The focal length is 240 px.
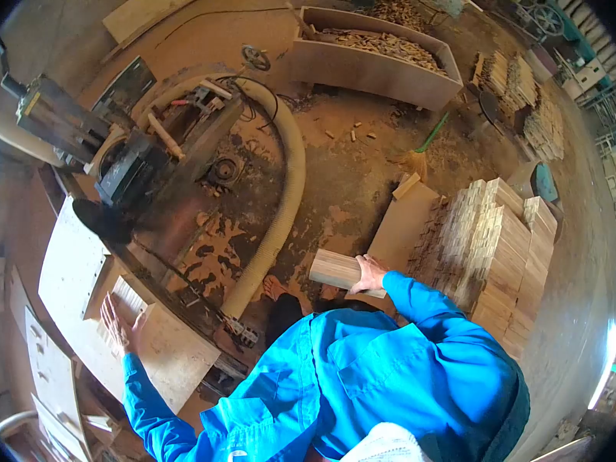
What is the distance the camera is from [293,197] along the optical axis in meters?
1.501

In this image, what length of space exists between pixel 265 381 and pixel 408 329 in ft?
0.746

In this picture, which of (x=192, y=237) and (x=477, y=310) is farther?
(x=192, y=237)

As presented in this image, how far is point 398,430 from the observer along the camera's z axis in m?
0.146

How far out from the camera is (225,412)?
0.765 ft

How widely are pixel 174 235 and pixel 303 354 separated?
1.148 m

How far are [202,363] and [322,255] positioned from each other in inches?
19.85

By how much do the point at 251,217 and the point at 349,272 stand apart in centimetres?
93.7

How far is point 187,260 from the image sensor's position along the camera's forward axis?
4.610 feet

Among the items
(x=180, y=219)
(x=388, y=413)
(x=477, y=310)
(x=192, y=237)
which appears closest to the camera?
(x=388, y=413)

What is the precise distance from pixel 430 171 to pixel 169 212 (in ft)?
5.958

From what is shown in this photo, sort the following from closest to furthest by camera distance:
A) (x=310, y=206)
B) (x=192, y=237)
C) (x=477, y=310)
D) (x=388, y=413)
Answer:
(x=388, y=413) < (x=477, y=310) < (x=192, y=237) < (x=310, y=206)

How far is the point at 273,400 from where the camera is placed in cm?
26.2

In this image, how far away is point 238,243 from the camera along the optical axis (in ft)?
4.882

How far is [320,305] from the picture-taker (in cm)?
141.9

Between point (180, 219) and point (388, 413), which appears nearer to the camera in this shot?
point (388, 413)

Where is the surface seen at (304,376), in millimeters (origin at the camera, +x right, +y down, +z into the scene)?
(-3, 212, 301)

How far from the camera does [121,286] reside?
49.2 cm

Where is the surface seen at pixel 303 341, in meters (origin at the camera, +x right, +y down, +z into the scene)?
(-0.007, 0.203, 0.404)

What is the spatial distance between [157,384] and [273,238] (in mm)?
1074

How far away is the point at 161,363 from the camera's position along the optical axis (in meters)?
0.533

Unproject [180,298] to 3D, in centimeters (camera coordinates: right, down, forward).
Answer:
(-53.2, 28.2, 86.5)

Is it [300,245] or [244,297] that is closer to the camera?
[244,297]
